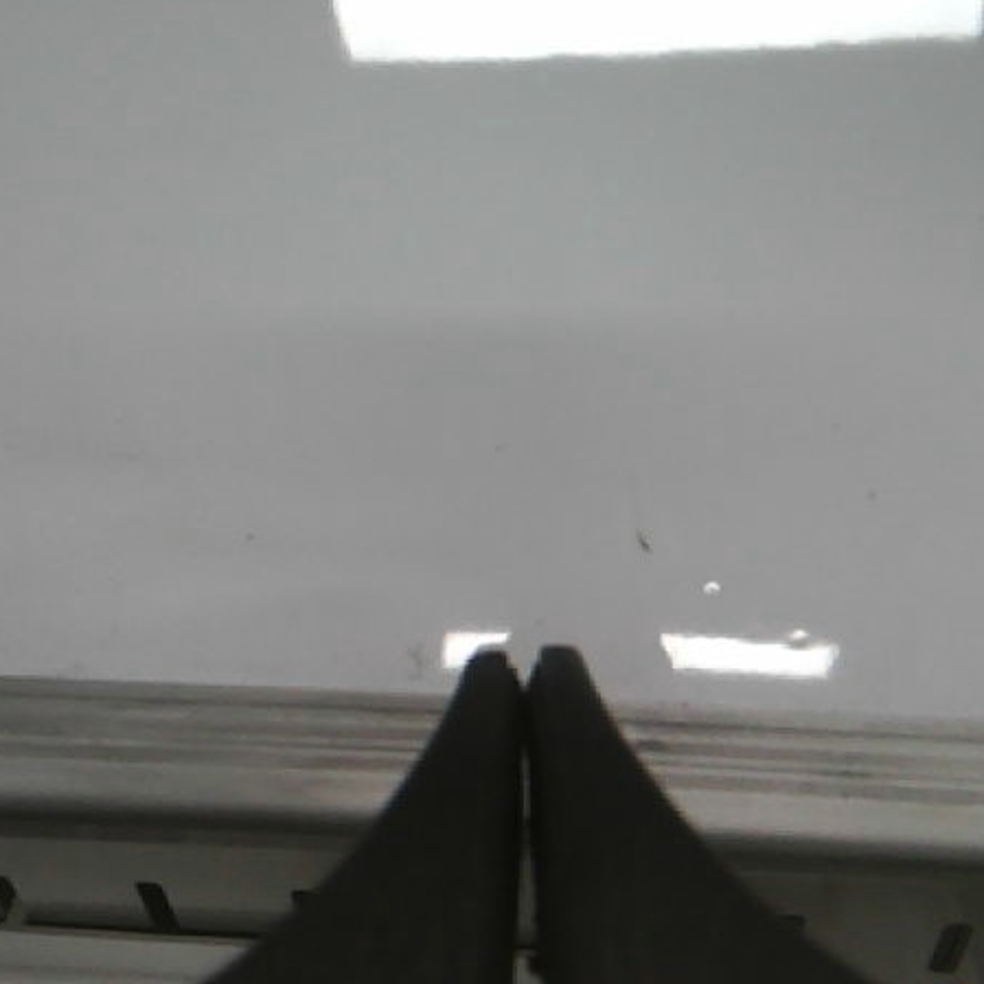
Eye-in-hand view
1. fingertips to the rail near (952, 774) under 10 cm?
Yes.
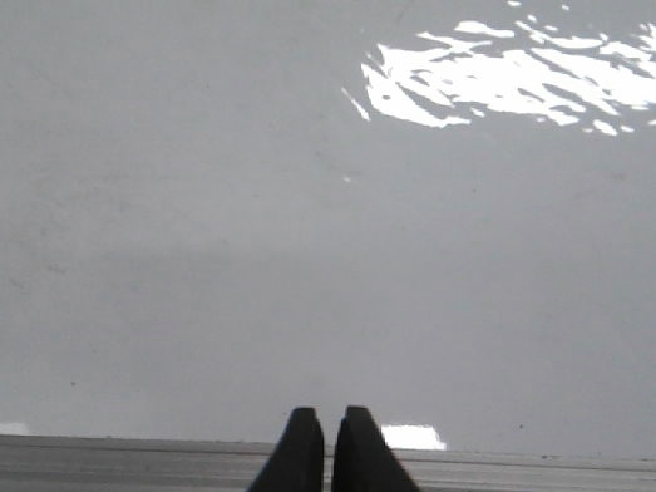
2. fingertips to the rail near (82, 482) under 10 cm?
Yes.
